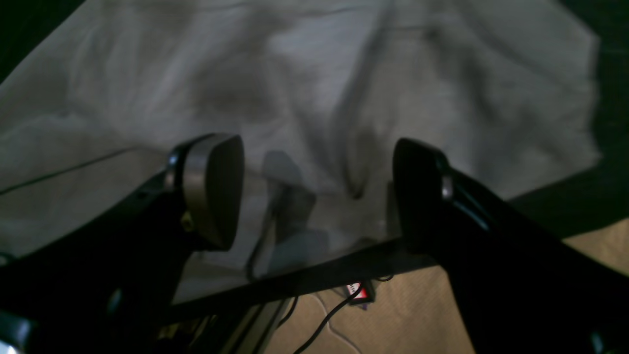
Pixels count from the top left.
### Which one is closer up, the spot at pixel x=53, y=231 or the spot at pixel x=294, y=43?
The closer one is the spot at pixel x=294, y=43.

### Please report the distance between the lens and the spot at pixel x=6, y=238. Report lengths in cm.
About 23.1 cm from the camera.

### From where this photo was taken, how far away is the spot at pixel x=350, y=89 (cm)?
The depth is 14.5 cm.

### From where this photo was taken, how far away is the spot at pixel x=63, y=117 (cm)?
Approximately 19.8 cm.

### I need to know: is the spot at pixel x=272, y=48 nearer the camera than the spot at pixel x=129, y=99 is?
yes

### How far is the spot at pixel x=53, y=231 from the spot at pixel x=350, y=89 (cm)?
Somewhere around 27.0 cm.

